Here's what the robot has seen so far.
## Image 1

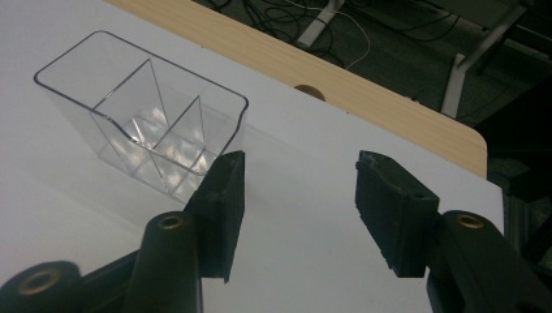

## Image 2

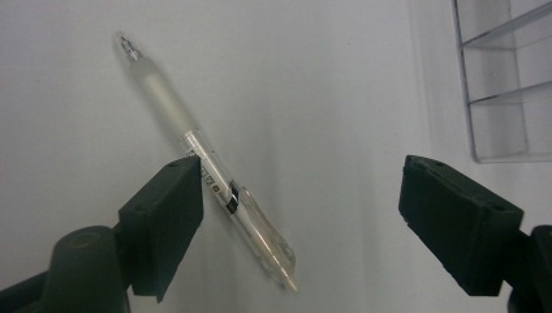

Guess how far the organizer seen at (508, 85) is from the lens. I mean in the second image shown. 21.3 centimetres.
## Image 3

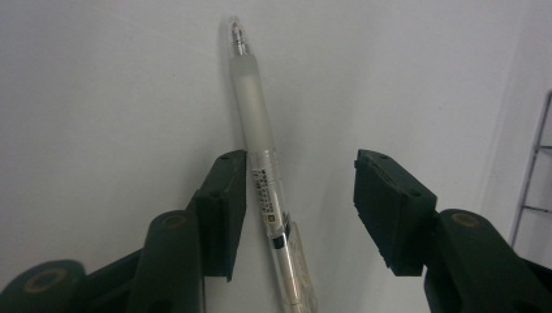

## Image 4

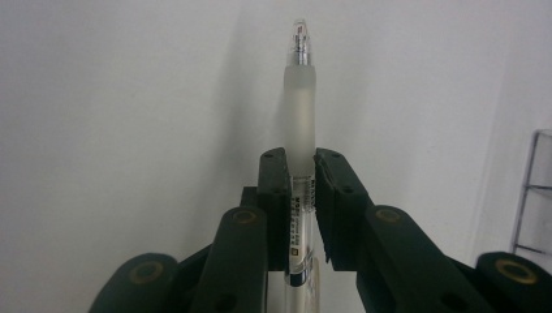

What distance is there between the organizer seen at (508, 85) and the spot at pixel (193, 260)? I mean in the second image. 25.2 centimetres.
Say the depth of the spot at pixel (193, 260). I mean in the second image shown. 13.6 centimetres.
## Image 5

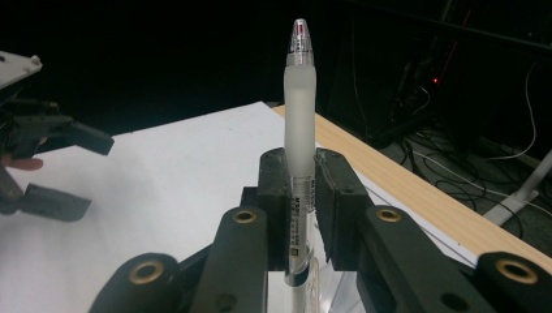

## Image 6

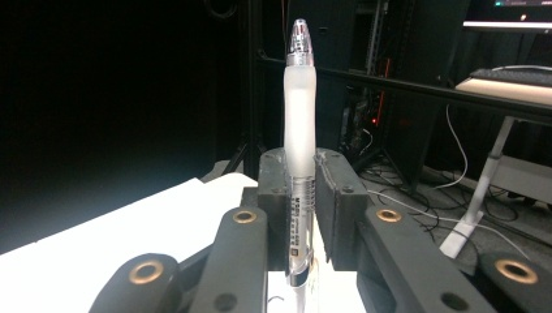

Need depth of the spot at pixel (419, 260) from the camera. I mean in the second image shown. 17.7 centimetres.
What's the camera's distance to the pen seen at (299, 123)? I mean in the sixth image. 8.4 centimetres.
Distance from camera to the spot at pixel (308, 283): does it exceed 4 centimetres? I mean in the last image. Yes.
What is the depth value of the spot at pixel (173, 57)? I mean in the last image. 110.0 centimetres.
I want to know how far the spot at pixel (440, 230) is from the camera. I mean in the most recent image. 139.2 centimetres.
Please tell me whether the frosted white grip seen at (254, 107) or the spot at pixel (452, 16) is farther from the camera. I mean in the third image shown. The spot at pixel (452, 16).
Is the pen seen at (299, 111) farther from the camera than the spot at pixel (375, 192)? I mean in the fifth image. No.
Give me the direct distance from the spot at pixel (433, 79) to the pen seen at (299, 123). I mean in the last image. 149.3 centimetres.
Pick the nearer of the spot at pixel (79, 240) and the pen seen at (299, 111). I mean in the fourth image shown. The pen seen at (299, 111).
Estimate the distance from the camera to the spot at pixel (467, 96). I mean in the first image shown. 140.7 centimetres.
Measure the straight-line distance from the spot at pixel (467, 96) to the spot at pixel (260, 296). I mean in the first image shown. 158.5 centimetres.
